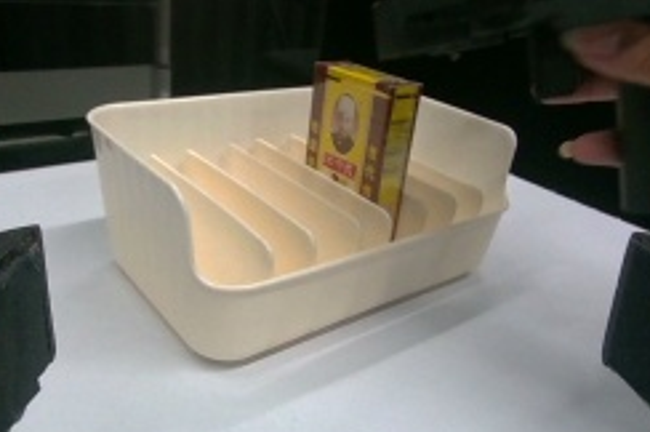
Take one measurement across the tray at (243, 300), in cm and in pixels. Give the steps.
Actual size ≈ 24.4 cm
Edge pixels: (109, 238), (508, 204)
Apparent size = sqrt((508 - 109)^2 + (238 - 204)^2) = 400 px
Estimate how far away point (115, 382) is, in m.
0.26
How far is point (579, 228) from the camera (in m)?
0.47
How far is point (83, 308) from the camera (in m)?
0.31
